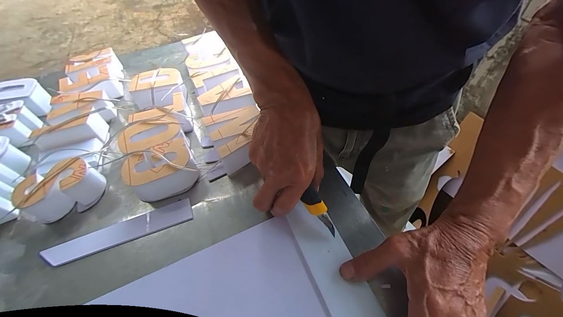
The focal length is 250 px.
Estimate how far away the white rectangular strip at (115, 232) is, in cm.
31.4
